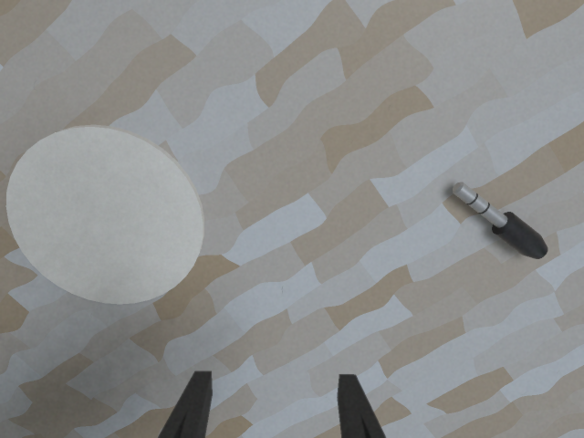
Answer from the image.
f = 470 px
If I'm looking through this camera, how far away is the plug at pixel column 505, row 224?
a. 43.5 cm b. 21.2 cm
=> b.
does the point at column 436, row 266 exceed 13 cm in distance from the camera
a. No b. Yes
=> b.
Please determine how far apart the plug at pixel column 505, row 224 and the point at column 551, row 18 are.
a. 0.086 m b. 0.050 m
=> a.
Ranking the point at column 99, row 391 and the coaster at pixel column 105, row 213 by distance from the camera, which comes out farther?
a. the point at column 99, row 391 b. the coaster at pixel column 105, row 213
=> a.
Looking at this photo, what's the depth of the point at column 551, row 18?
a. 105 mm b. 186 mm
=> b.
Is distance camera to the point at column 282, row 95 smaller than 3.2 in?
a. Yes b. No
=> b.
